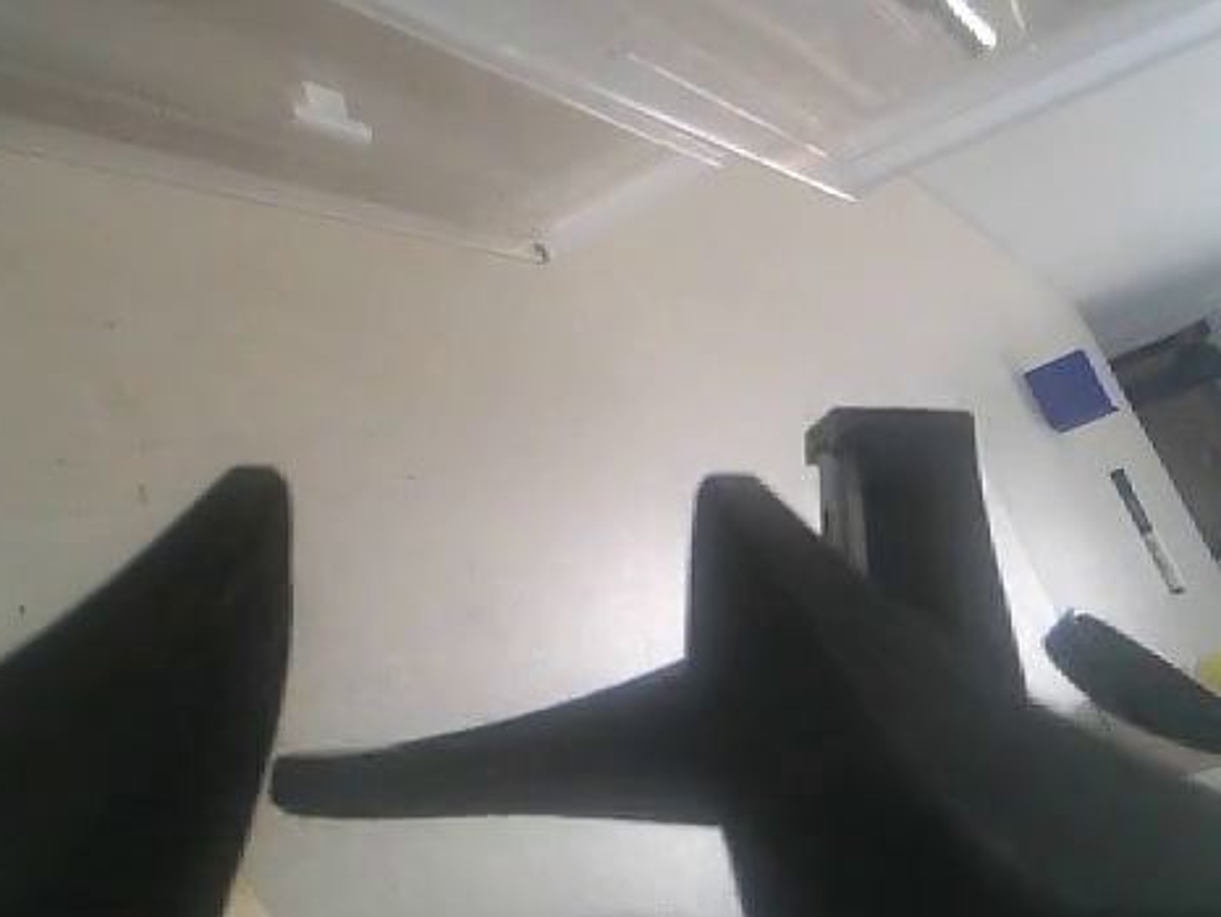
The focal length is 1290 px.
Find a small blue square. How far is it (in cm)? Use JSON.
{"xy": [1067, 391], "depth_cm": 129.2}
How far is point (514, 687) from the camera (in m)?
0.33
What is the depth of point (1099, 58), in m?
0.22
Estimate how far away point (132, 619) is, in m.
0.09
